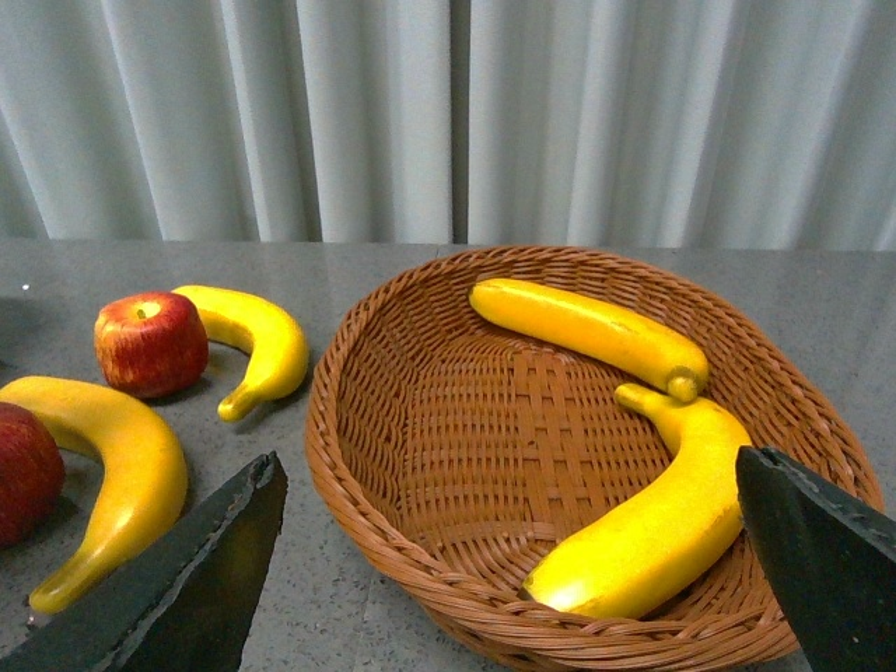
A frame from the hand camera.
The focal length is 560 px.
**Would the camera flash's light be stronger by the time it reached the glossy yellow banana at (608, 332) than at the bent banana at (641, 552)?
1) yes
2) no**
2) no

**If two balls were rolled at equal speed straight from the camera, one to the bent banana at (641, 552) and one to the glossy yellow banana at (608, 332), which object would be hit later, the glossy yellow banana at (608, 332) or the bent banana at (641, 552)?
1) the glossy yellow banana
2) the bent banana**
1) the glossy yellow banana

